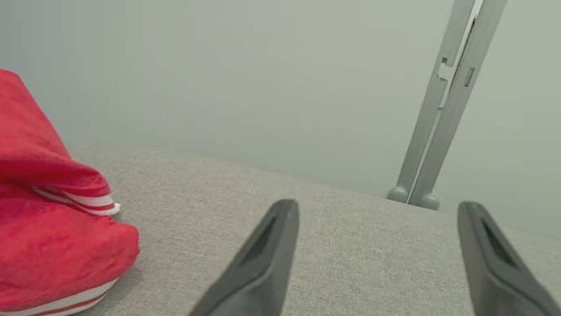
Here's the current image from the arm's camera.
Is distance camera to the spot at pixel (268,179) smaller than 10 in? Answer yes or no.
No.
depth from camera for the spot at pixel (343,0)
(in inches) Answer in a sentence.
The spot at pixel (343,0) lies at roughly 26.4 in from the camera.
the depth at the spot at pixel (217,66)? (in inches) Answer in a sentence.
Relative to the camera, the spot at pixel (217,66) sits at a depth of 30.0 in.
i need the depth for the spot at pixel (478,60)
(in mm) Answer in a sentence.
The camera is separated from the spot at pixel (478,60) by 653 mm.
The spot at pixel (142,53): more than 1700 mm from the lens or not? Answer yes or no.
No.
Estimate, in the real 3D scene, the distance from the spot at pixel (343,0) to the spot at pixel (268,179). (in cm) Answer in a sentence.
The spot at pixel (268,179) lies at a distance from the spot at pixel (343,0) of about 36.4 cm.
